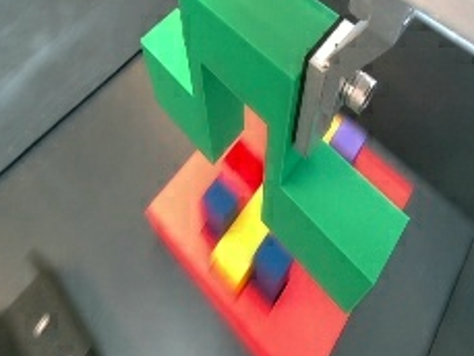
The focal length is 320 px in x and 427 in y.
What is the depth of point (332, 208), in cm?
14.9
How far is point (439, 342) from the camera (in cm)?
36.1
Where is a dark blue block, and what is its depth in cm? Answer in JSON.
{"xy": [272, 261], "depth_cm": 30.1}
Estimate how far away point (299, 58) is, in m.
0.114
